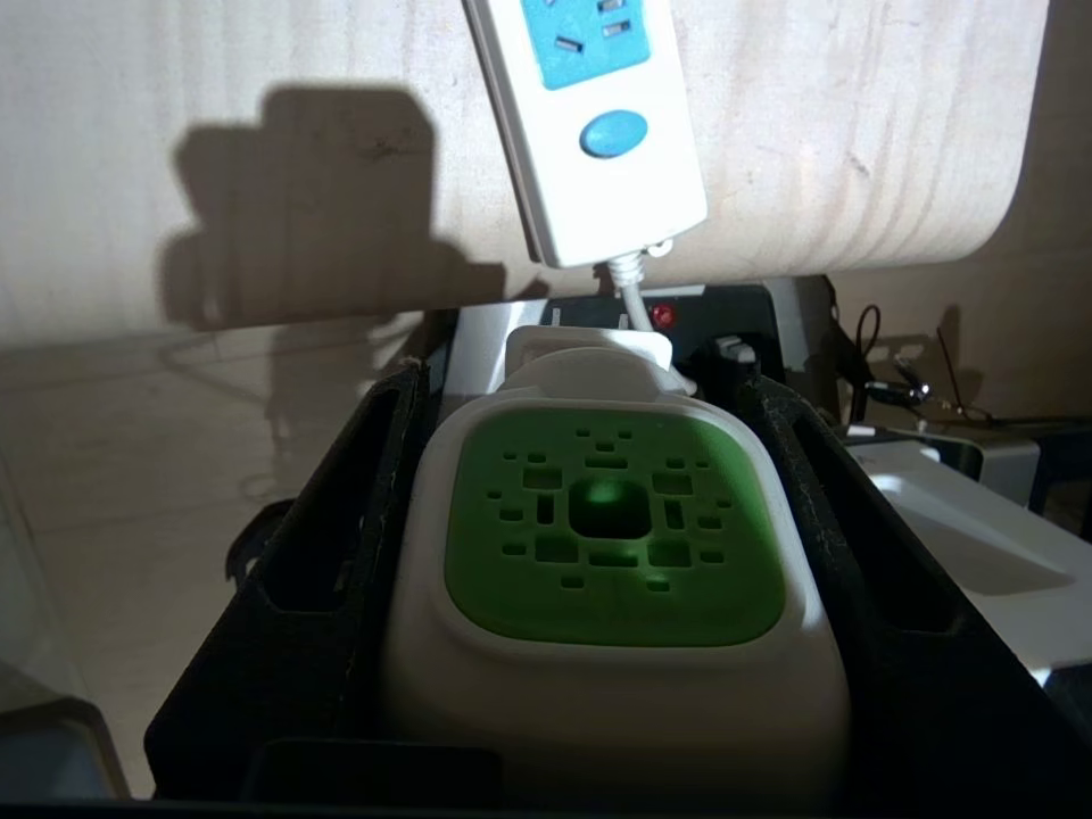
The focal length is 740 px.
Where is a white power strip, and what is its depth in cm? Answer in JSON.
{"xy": [581, 58], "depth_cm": 20.8}
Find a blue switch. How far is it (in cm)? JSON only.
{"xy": [617, 129], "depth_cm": 21.5}
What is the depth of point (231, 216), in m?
0.23
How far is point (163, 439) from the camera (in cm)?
103.3
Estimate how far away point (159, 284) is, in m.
0.24
